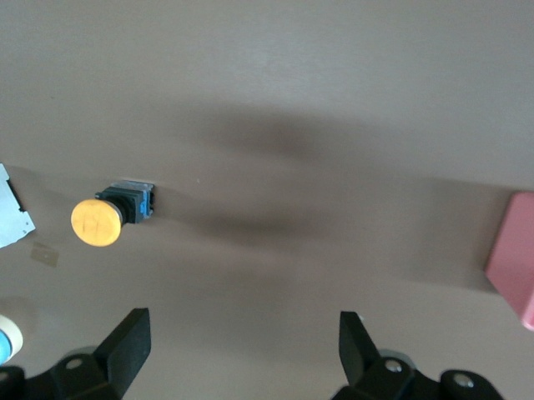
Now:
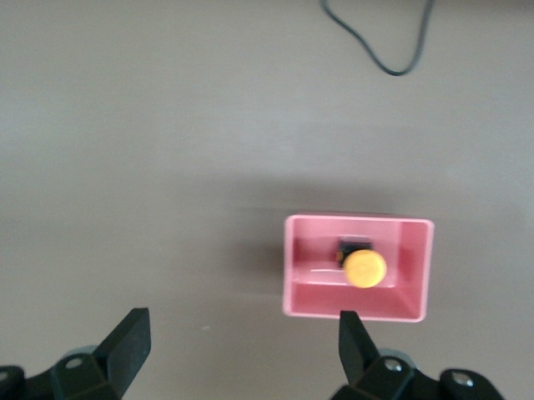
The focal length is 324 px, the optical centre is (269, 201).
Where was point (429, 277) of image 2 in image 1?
out of view
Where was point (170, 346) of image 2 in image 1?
[314, 335]
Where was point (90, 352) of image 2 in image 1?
on the gripper
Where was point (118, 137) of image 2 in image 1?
[292, 65]
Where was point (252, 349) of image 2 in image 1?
[413, 344]
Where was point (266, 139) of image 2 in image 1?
[506, 89]
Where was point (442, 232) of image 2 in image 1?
out of view
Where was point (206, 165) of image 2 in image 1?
[412, 118]
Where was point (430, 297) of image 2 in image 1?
out of view
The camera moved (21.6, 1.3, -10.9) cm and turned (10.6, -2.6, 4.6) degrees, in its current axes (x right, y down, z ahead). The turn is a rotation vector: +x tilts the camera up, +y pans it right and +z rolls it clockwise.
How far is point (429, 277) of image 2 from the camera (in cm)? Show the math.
In image 1: out of view, so can't triangulate
Estimated depth ≈ 39.9 cm
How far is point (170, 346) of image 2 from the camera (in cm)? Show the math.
In image 1: (314, 335)
Lens distortion: small
With the camera's turn undone = (314, 335) rotated by (-10.6, 2.6, -4.6) degrees = (349, 408)
Shift in x = 349 - 170 = 179 px
Pixels from centre = 349 - 269 = 80 px
Depth = (focal length × move right - pixels from centre × move ahead) / shift = (324 × 21.6 - 80 × (-10.9)) / 179 = (6998.4 - (-872)) / 179 = 7870.4 / 179 = 44.0 cm
